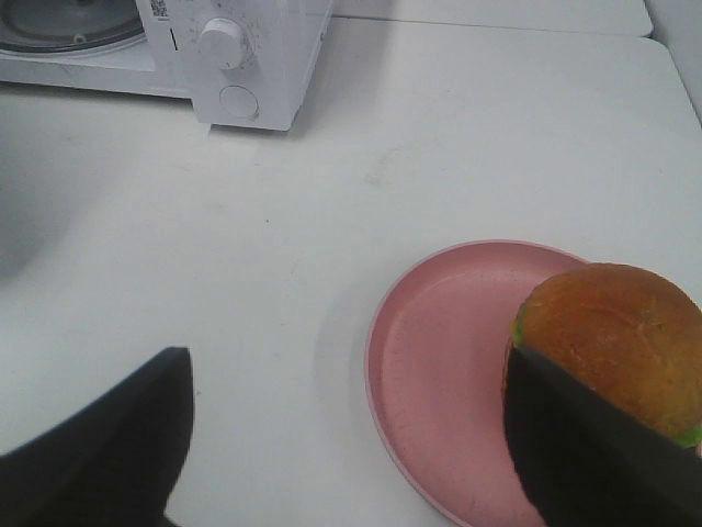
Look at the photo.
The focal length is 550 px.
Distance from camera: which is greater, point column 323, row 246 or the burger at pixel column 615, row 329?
Point column 323, row 246

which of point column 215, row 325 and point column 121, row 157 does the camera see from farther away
Point column 121, row 157

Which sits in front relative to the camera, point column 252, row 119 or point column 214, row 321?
Point column 214, row 321

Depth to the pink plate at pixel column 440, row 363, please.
Roughly 37.5 centimetres

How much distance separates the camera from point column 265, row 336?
Roughly 39.9 centimetres

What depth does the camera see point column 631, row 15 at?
Roughly 70.1 centimetres

